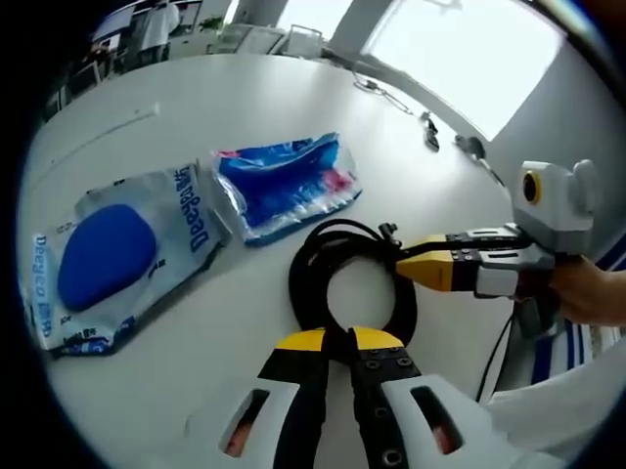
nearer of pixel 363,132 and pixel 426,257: Pixel 426,257
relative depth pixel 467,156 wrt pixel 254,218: 57.7 centimeters
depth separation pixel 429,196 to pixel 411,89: 126.5 centimeters
